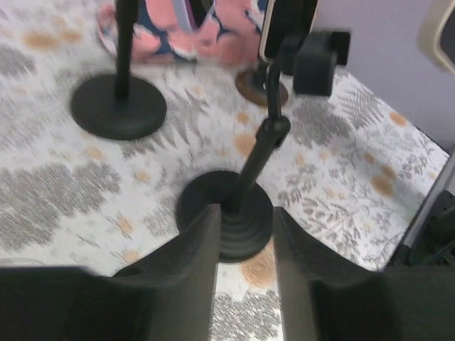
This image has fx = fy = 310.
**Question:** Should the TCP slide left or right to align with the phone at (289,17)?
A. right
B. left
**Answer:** A.

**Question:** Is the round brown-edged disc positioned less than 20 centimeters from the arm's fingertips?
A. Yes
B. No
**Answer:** B.

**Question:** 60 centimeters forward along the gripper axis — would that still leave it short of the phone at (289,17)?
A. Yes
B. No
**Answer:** B.

